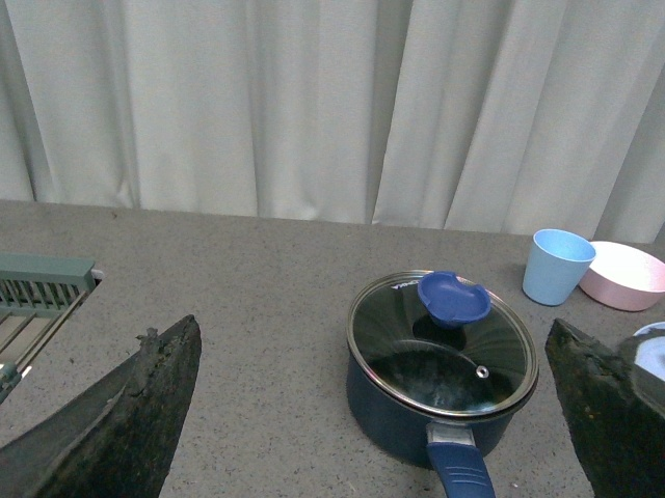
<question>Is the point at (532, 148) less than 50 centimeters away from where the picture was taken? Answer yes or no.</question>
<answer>no</answer>
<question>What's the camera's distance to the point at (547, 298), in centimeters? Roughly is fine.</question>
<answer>~55 centimeters</answer>
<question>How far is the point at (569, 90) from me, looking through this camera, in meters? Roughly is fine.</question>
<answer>~0.59 meters</answer>
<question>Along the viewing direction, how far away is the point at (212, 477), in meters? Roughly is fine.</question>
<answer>~0.34 meters</answer>
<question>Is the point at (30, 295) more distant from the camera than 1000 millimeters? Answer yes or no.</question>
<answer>no</answer>
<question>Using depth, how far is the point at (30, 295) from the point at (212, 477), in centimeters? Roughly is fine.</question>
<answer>~43 centimeters</answer>
